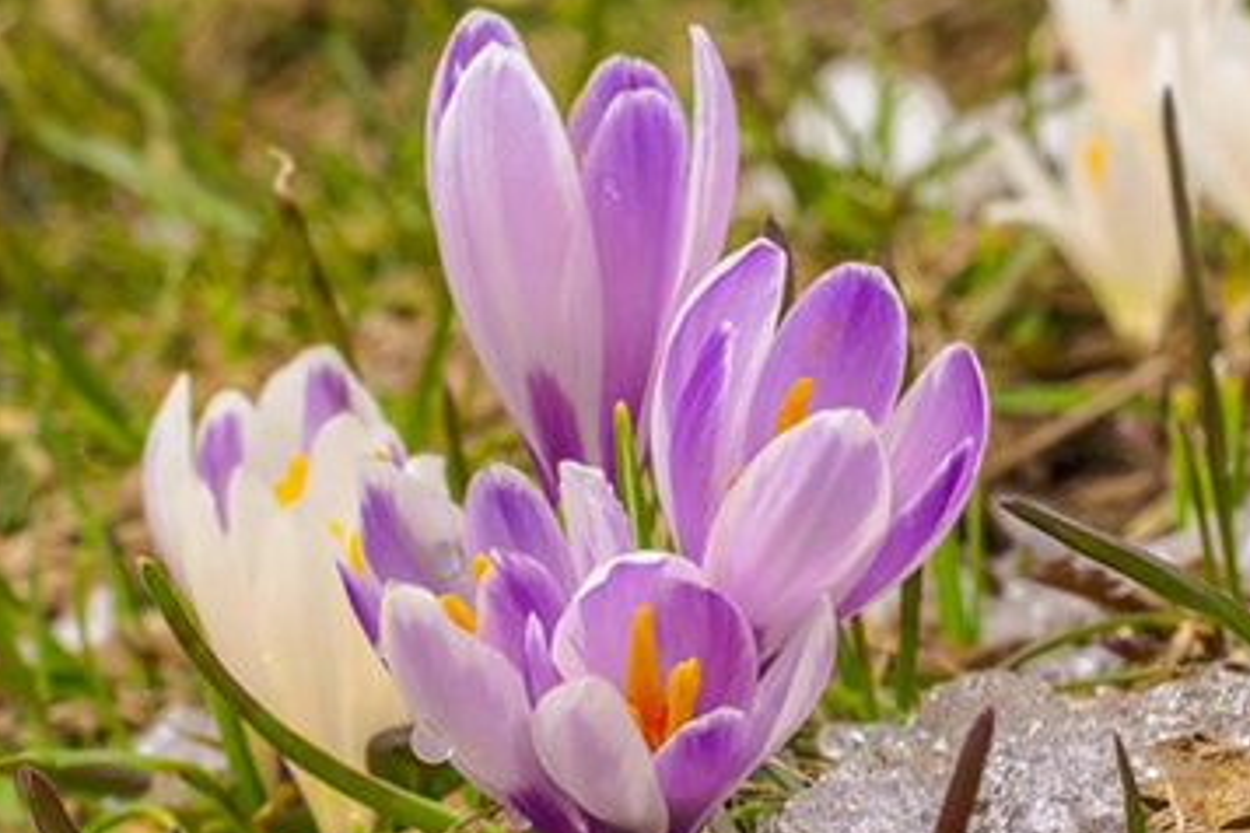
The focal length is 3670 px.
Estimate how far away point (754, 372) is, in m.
0.33
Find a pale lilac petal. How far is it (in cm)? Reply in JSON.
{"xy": [519, 253], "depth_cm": 34.6}
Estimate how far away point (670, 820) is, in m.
0.33
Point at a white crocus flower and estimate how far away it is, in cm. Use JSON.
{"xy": [281, 547], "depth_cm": 37.1}
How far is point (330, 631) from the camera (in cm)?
37.4
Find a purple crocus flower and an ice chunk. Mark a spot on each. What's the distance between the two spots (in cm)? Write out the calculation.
Purple crocus flower: at (572, 225), depth ≈ 34.5 cm
Ice chunk: at (1010, 831), depth ≈ 34.5 cm
Difference across the image ≈ 7.0 cm
Depth difference = 34.5 - 34.5 = 0.0 cm
Straight-line distance = sqrt(difference across the image^2 + depth difference^2) = sqrt(7.0^2 + 0.0^2) = 7.0 cm
